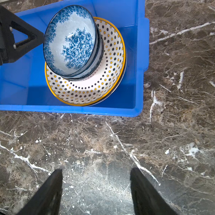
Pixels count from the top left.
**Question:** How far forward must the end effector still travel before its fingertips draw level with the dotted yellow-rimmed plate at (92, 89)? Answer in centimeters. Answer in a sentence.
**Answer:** Depth-wise, along the approach, the dotted yellow-rimmed plate at (92, 89) lies in front of the fingers by 21.9 centimeters.

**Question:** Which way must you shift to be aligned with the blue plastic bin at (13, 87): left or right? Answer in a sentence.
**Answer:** In this image, the blue plastic bin at (13, 87) sits on the gripper's left.

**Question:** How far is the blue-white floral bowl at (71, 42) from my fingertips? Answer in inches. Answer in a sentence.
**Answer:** The gap between the jaw tips and the blue-white floral bowl at (71, 42) is about 10.1 inches.

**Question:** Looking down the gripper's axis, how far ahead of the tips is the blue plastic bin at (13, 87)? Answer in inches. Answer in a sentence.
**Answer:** For the fingertips to be even with the blue plastic bin at (13, 87), the arm must advance 10.8 inches.

